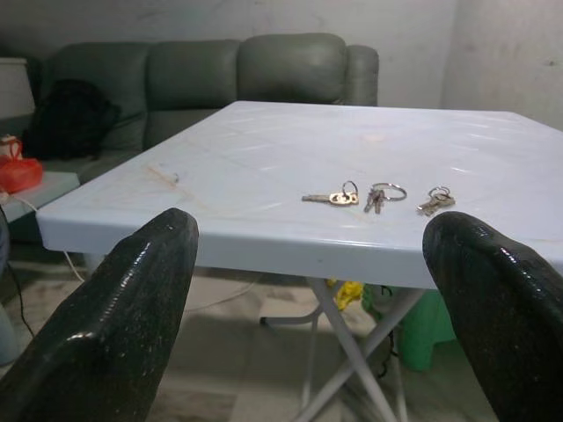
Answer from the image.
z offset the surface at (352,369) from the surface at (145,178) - 8.3 inches
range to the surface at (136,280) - 2.6 inches
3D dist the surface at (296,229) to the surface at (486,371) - 10.1 inches
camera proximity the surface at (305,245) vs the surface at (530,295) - the surface at (530,295)
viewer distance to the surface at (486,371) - 2.9 inches
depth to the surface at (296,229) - 12.9 inches
